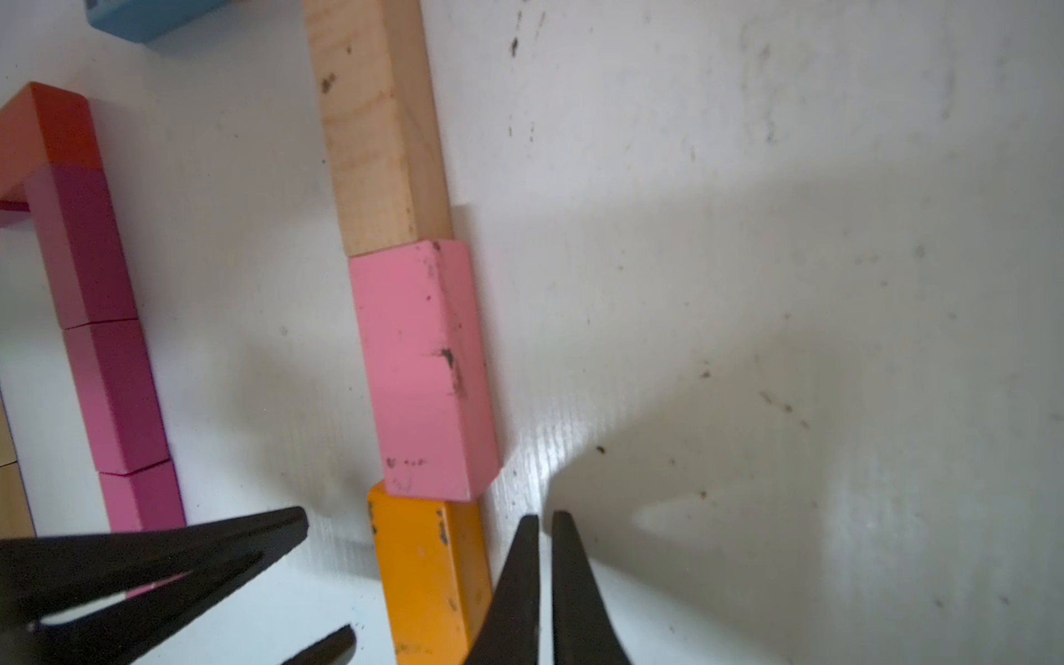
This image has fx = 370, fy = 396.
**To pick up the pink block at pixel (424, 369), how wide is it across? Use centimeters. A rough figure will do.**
3 centimeters

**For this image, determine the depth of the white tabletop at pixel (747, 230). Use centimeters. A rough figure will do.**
8 centimeters

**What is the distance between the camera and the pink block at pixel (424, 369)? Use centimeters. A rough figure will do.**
9 centimeters

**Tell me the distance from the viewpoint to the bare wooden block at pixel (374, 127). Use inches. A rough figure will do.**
3 inches

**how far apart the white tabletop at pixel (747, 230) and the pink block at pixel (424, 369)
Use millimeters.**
77 millimeters

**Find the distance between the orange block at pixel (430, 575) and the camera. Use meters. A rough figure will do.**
0.10 meters

